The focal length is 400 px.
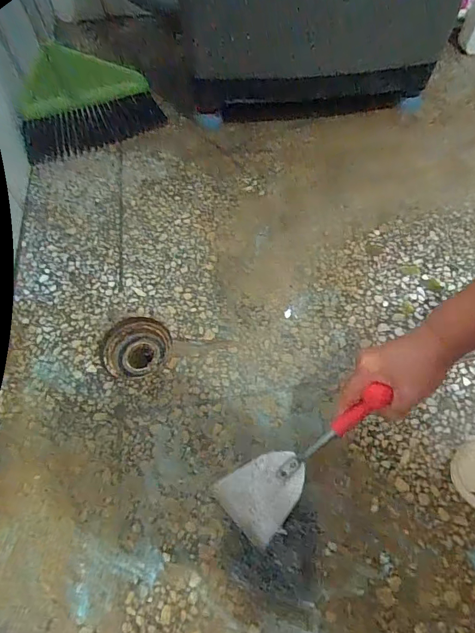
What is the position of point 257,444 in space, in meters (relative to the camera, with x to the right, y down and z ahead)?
(0.026, 0.170, 0.538)

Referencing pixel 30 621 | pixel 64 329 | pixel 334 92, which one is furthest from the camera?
pixel 334 92

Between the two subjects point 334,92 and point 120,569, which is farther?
point 334,92

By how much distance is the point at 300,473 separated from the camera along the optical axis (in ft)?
1.536

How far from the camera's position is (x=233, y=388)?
0.586m

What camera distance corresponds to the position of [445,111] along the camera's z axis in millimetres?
937

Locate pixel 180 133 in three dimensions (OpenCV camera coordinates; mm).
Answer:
(-128, -411, 911)

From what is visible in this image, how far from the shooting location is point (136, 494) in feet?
1.679

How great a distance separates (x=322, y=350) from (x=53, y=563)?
17.37 inches

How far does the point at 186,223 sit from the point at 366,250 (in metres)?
0.334

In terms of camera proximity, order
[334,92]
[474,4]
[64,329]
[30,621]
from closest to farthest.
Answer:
[30,621] → [64,329] → [334,92] → [474,4]

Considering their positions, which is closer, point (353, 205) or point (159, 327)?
point (159, 327)

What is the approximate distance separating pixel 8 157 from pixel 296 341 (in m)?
0.657

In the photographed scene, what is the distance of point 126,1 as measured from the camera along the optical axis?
106.1 cm

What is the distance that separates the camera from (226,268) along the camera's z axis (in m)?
0.704

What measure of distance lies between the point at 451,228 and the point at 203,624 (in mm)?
723

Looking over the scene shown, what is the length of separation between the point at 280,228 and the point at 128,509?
0.522 meters

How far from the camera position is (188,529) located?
48.8 centimetres

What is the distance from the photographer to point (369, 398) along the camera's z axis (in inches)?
15.65

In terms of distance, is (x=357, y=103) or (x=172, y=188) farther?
(x=357, y=103)

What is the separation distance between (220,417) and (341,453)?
0.168m

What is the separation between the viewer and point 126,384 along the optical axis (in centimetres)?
59.2

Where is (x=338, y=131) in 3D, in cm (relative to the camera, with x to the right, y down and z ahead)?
(23.9, -44.2, 96.5)
